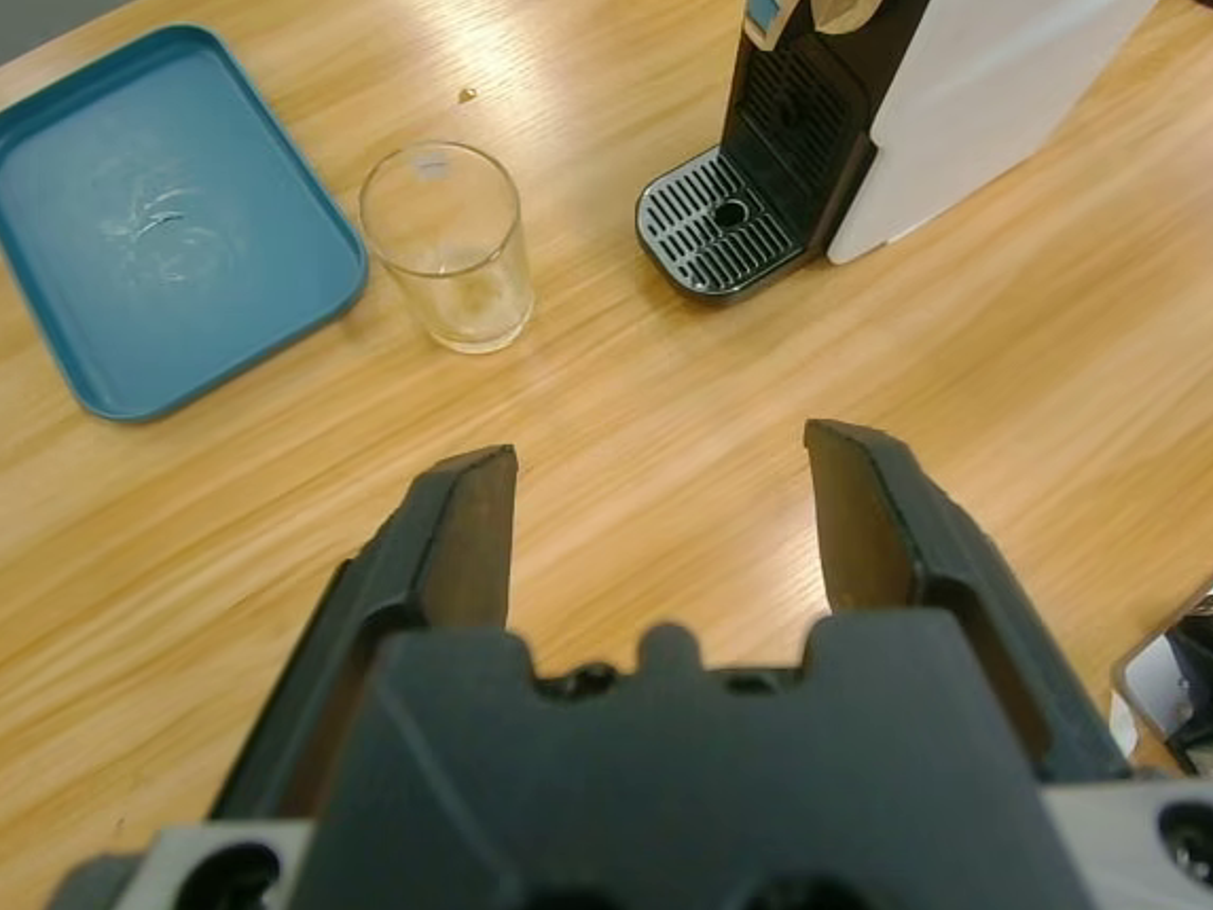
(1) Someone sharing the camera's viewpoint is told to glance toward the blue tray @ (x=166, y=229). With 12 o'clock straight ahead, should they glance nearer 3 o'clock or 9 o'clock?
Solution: 9 o'clock.
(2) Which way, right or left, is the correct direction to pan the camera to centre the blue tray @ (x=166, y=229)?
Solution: Left.
